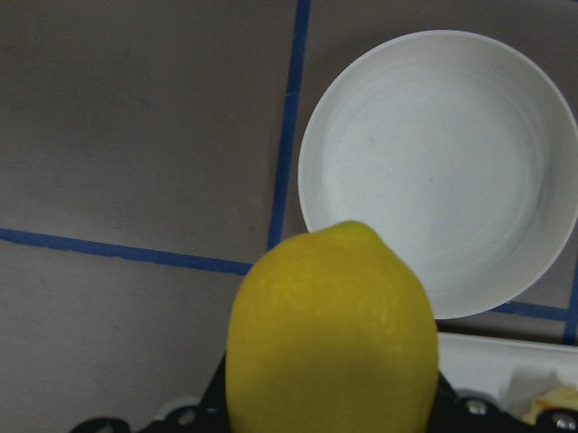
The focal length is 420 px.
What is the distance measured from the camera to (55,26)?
303 mm

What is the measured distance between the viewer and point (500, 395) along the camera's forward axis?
12.79 inches

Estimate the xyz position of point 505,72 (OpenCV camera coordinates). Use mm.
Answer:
(149, -100, 293)

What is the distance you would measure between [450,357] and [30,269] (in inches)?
12.97

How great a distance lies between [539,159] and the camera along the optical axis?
0.305 meters

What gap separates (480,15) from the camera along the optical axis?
30.4 centimetres

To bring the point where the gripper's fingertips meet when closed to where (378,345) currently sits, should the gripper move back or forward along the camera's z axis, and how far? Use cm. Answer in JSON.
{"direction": "back", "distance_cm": 5.2}

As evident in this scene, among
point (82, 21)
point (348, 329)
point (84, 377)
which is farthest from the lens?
point (84, 377)

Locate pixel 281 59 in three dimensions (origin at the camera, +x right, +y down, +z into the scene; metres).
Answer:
(-0.010, -0.114, 0.306)

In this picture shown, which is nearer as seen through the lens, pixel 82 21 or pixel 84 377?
pixel 82 21

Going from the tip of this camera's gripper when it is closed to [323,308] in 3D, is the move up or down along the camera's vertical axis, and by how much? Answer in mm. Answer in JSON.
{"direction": "up", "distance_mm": 35}

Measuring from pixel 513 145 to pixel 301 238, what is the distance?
244mm

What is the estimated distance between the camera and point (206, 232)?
1.038ft

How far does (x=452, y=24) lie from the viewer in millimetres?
305

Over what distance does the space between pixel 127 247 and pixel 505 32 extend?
323 mm

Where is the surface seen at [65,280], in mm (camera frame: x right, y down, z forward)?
(-175, 52, 319)

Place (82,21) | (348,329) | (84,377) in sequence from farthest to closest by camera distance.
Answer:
1. (84,377)
2. (82,21)
3. (348,329)

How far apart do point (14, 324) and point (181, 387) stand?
0.138 meters

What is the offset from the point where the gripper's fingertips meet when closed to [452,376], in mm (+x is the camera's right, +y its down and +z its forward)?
(111, 67, 164)

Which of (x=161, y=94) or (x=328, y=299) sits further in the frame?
(x=161, y=94)

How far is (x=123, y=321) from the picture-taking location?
322mm

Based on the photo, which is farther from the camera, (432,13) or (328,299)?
(432,13)

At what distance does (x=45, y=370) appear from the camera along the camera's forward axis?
324 mm

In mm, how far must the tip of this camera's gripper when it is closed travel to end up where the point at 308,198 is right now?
151

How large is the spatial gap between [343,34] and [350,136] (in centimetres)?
7.5

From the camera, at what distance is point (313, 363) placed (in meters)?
0.108

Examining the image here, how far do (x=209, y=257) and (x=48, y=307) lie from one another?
0.428 ft
